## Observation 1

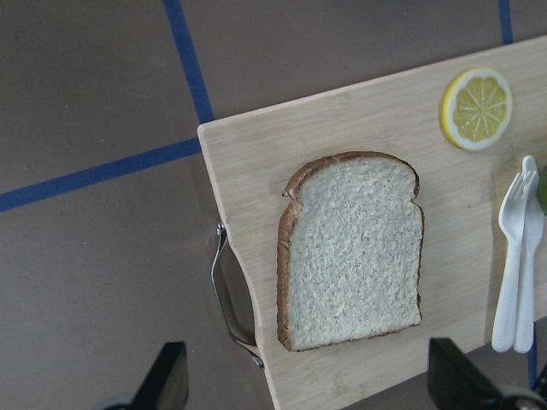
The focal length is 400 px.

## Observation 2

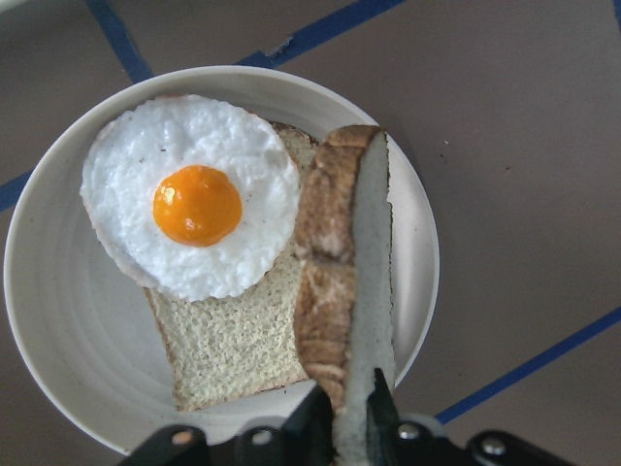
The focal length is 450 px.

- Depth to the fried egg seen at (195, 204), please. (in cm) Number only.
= 18.6
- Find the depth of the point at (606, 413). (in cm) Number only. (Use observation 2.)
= 31.1
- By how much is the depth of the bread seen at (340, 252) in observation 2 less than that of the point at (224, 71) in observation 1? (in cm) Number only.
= 12.2
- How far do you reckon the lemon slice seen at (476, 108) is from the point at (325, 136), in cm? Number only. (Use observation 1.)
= 11.8
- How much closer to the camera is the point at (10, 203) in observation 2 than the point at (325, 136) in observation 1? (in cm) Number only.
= 5.7
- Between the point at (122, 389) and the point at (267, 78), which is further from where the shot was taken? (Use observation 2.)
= point at (122, 389)
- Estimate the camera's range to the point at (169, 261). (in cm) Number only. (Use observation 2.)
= 19.7
